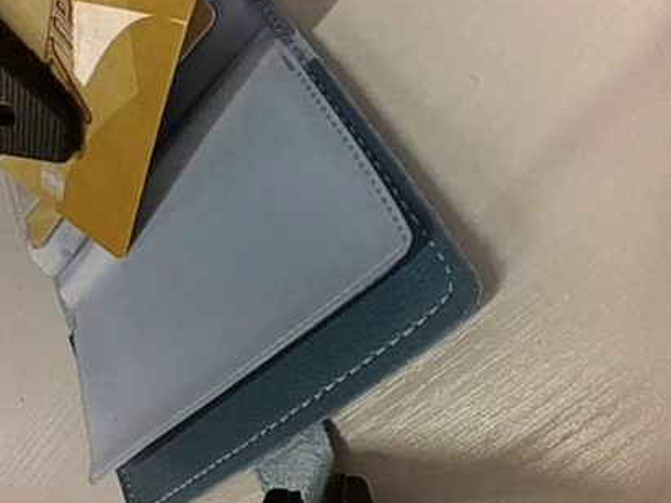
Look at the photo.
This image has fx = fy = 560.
**Question:** Which is the far one, the spot at pixel (498, 80) or the spot at pixel (219, 500)? Answer in a sentence.
**Answer:** It's the spot at pixel (219, 500).

**Question:** Determine whether the spot at pixel (356, 195) is positioned at a distance of less than 8 inches from the camera. Write 1 for yes and 0 for no.
**Answer:** 1

**Question:** what depth is the spot at pixel (12, 224) at
Tell me briefly.
**Answer:** 7.1 inches or so.

**Question:** I'm checking: the spot at pixel (284, 456) further than 3 inches from the camera? Write 1 for yes and 0 for no.
**Answer:** 1

**Question:** What's the camera's distance to the spot at pixel (425, 330)? Tell me briefly.
**Answer:** 3.6 inches.

**Question:** distance the spot at pixel (356, 195) and the spot at pixel (12, 224)
Tell me briefly.
**Answer:** Somewhere around 5.8 inches.

**Question:** What is the distance between the camera and the spot at pixel (90, 98)? Tell me briefly.
**Answer:** Maybe 4.3 inches.

**Question:** How far do you reckon the spot at pixel (284, 456) is from the spot at pixel (498, 80)? Tell me briefly.
**Answer:** Straight line: 3.1 inches.

